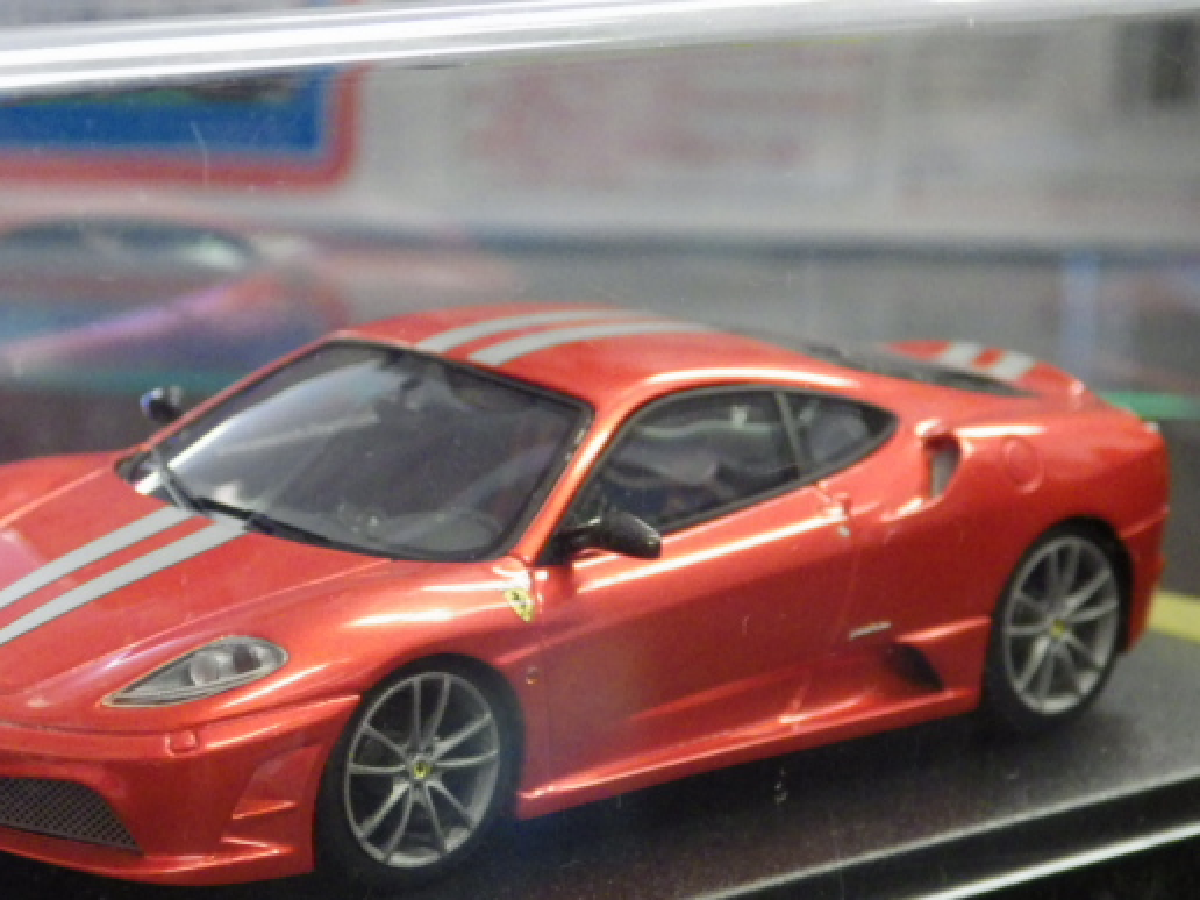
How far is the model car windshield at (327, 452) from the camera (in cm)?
28.5
